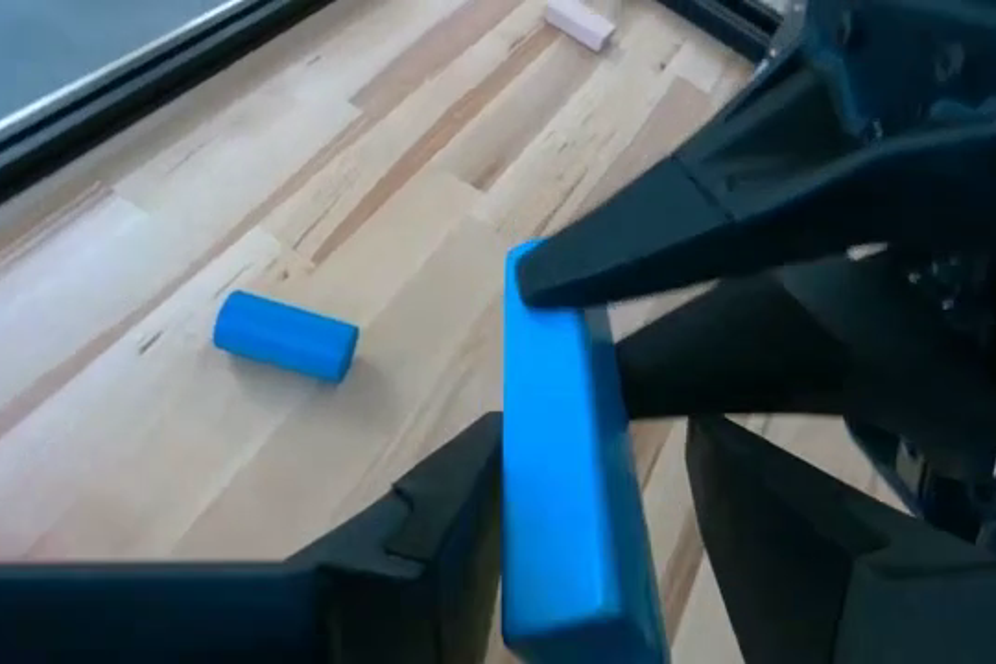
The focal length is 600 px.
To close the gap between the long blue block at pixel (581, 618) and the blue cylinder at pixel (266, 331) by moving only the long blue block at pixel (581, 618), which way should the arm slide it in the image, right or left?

left

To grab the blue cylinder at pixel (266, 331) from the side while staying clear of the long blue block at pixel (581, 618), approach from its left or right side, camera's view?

left

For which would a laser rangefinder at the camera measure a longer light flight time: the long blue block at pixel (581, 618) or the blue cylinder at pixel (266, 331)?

the blue cylinder

